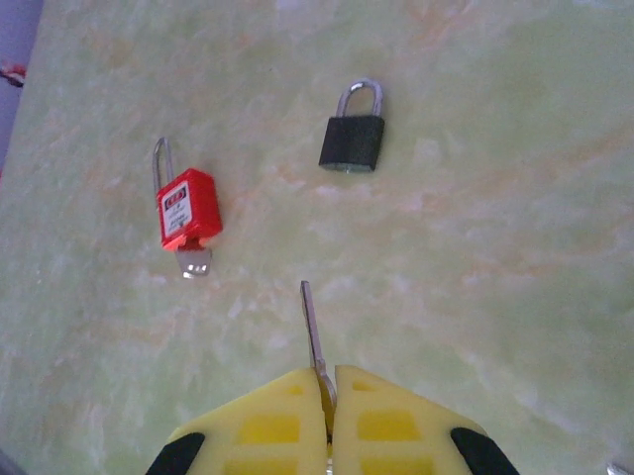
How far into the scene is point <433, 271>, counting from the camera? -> It's roughly 177 millimeters from the lens.
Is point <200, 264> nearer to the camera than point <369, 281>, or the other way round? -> Looks like point <369, 281>.
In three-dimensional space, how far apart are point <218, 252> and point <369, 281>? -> Best guess: 113 millimeters.
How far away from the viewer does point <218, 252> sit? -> Estimated at 258 millimeters.
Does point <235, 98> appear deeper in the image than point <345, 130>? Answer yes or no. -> Yes.
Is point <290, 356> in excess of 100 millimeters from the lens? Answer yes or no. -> Yes.
